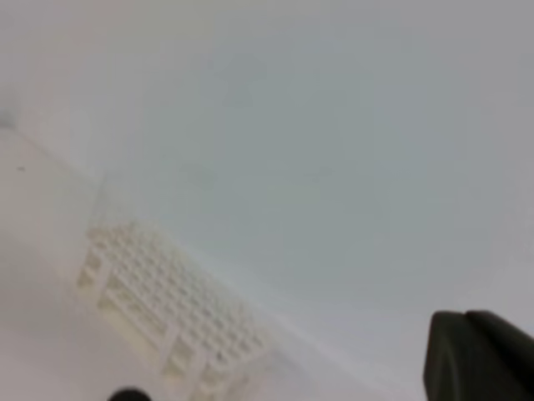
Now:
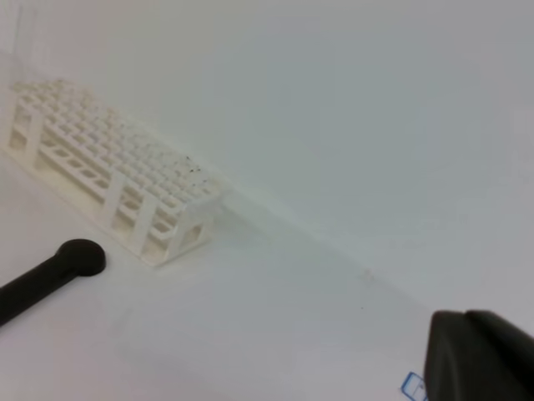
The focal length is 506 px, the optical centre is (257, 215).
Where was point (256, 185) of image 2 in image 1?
[306, 326]
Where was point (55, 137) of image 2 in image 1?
[120, 283]
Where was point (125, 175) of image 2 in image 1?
[180, 329]
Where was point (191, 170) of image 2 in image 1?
[243, 321]
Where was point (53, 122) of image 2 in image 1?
[120, 270]
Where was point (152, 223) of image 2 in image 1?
[200, 376]
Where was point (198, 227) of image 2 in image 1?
[246, 378]
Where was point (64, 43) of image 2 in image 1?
[139, 176]
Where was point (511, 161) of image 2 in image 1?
out of view
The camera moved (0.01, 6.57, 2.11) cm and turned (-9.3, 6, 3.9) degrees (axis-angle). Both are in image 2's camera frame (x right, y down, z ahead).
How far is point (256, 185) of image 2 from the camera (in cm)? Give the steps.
In image 1: (306, 326)
Lens distortion: small
With the camera's turn undone = (306, 326) rotated by (9.3, -6, -3.9) degrees = (257, 240)
Disparity in y = 240 - 185 = 55 px
Pixels from centre = 240 - 215 = 25 px
Depth = (focal length * move down - pixels from centre * move ahead) / disparity = (506 * 6.57 - 25 * 2.11) / 55 = (3324.42 - 52.75) / 55 = 3271.67 / 55 = 59.5 cm
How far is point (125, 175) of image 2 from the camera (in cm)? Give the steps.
In image 1: (180, 329)
Lens distortion: small
With the camera's turn undone = (180, 329) rotated by (9.3, -6, -3.9) degrees = (132, 253)
Disparity in y = 253 - 175 = 78 px
Pixels from centre = 253 - 215 = 38 px
Depth = (focal length * move down - pixels from centre * move ahead) / disparity = (506 * 6.57 - 38 * 2.11) / 78 = (3324.42 - 80.18) / 78 = 3244.24 / 78 = 41.6 cm
